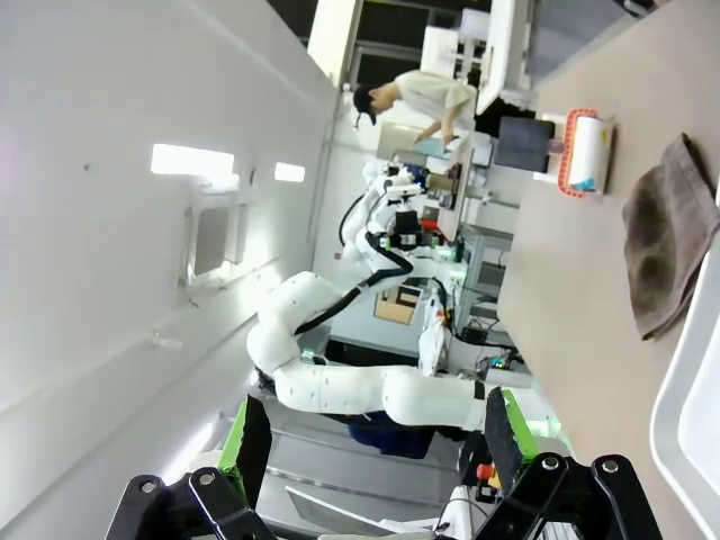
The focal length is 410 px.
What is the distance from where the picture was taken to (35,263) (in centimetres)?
138.2

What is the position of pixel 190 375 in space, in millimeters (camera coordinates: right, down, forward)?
(-1310, 755, 2942)

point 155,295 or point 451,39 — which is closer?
point 155,295

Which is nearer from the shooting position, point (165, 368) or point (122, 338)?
point (122, 338)

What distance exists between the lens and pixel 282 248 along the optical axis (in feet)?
14.825

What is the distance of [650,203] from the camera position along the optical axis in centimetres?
36.9

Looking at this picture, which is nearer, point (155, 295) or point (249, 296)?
point (155, 295)

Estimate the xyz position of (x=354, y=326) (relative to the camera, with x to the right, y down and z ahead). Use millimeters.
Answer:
(-72, 669, 5567)

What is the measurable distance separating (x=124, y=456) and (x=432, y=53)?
4.124 meters

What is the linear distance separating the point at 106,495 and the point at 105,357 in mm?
906

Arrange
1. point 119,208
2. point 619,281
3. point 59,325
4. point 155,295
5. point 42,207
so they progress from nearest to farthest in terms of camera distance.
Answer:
point 619,281, point 42,207, point 59,325, point 119,208, point 155,295

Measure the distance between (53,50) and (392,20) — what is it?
4.245 m

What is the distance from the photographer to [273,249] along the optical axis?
4.244m

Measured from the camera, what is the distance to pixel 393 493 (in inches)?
142.88

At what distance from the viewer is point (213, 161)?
9.006ft

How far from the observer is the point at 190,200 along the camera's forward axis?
258.6 cm

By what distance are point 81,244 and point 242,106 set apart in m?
1.815

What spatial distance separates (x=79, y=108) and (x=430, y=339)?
2.287 meters

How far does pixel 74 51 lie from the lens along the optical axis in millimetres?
1290

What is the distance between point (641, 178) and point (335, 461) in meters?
3.999

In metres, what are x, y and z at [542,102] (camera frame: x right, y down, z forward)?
(0.446, -0.427, 0.877)

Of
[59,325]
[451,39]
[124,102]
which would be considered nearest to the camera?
[59,325]

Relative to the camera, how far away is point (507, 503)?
8.3 cm
